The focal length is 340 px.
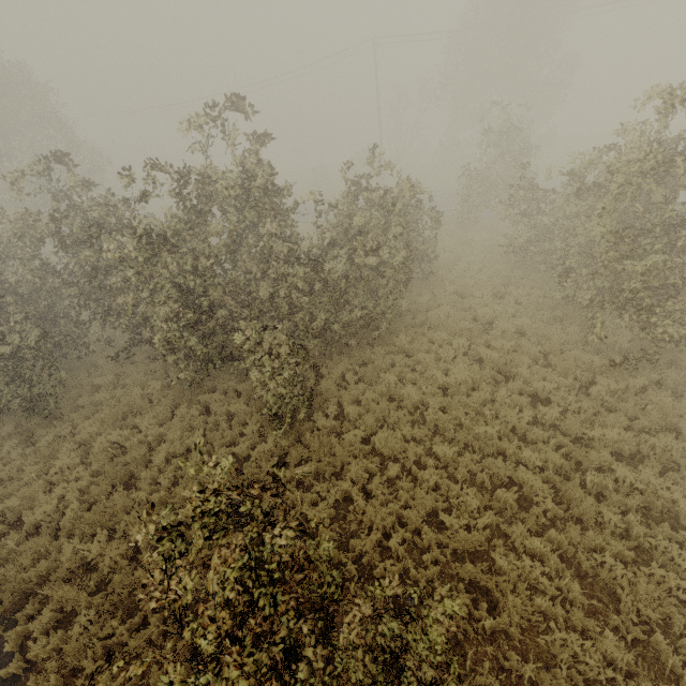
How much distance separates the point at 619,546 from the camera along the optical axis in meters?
5.86

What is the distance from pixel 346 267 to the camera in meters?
11.5

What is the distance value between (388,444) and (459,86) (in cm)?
3488

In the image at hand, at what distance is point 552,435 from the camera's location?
823cm

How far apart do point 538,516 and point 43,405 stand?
15.5m

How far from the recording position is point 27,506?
8617 millimetres

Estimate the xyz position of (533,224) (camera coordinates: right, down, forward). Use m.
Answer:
(7.27, -4.53, 13.11)

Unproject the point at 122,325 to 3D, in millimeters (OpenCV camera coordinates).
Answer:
(-7676, -616, 11953)

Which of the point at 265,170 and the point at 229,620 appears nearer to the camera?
the point at 229,620

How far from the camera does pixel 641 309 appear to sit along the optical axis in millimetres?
7934

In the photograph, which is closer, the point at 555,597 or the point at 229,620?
the point at 229,620

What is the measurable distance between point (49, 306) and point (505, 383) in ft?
54.9

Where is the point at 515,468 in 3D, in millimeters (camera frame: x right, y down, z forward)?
(3728, 2730, 7434)

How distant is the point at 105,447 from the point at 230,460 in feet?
25.4

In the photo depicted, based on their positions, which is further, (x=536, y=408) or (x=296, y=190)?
(x=296, y=190)

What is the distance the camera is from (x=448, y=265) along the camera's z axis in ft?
55.2

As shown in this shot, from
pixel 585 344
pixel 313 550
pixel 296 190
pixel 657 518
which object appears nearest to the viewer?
pixel 313 550

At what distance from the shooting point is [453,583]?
602 centimetres

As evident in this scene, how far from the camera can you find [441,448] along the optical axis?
25.5 ft

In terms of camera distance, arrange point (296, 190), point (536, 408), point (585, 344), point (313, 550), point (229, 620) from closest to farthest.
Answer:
point (229, 620) < point (313, 550) < point (536, 408) < point (585, 344) < point (296, 190)
